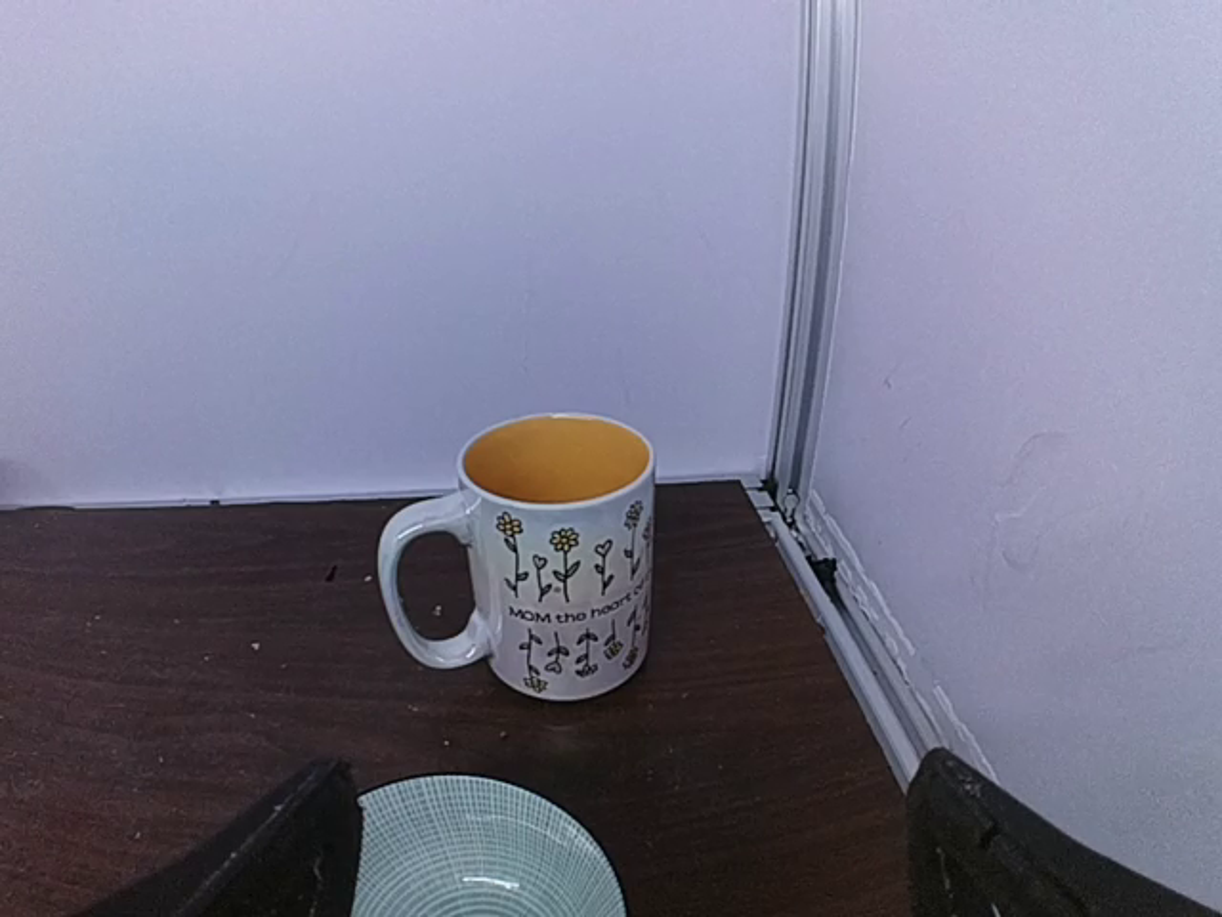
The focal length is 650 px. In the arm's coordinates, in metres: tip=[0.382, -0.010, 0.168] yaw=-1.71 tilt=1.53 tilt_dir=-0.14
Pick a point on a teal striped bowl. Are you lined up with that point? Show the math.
Teal striped bowl: pixel (451, 845)
Spot straight below the gripper: below the image
Gap right in the image ≈ -0.062 m
Gap up in the image ≈ 0.056 m
Image right, in the arm's axes = (cos(yaw), sin(yaw)) = (cos(-1.71), sin(-1.71)) = (-0.139, -0.990)
Image up, in the arm's axes = (-sin(yaw), cos(yaw)) = (0.990, -0.139)
Move = gap right × image right + gap up × image up = -0.062 × (-0.139, -0.990) + 0.056 × (0.990, -0.139) = (0.064, 0.054) m
Goal = tip + move = (0.382, -0.010) + (0.064, 0.054) = (0.446, 0.044) m
Length of the move = √(0.064² + 0.054²) = 0.084 m
Lined up (within 0.02 m)? 0.084 ≥ 0.02, so no
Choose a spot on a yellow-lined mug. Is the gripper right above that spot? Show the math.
Yellow-lined mug: pixel (548, 511)
Spot straight below the gripper: below the image
Gap right in the image ≈ -0.030 m
Gap up in the image ≈ 0.151 m
Image right, in the arm's axes = (cos(yaw), sin(yaw)) = (cos(-1.71), sin(-1.71)) = (-0.139, -0.990)
Image up, in the arm's axes = (-sin(yaw), cos(yaw)) = (0.990, -0.139)
Move = gap right × image right + gap up × image up = -0.030 × (-0.139, -0.990) + 0.151 × (0.990, -0.139) = (0.154, 0.009) m
Goal = tip + move = (0.382, -0.010) + (0.154, 0.009) = (0.536, -0.001) m
Length of the move = √(0.154² + 0.009²) = 0.154 m
Lined up (within 0.02 m)? 0.154 ≥ 0.02, so no
